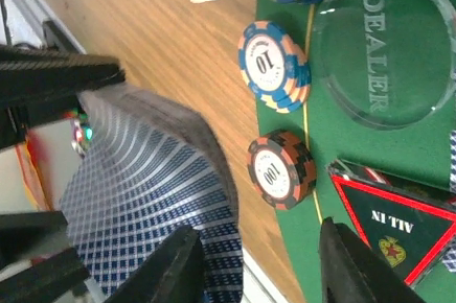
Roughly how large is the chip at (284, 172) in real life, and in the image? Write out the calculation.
Actual size ~ 3.7 cm
Edge pixels: (261, 137), (302, 199)
Size in the image = sqrt((302 - 261)**2 + (199 - 137)**2) = 74 px
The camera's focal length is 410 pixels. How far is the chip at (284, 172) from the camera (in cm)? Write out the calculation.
Depth = focal length * actual size / size in the image = 410 * 3.7 / 74 = 20.5 cm
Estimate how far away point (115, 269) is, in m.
0.11
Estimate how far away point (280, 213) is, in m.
0.24
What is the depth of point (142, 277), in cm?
6.8
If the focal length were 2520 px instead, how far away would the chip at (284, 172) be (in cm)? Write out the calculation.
Depth = focal length * actual size / size in the image = 2520 * 3.7 / 74 = 126.0 cm
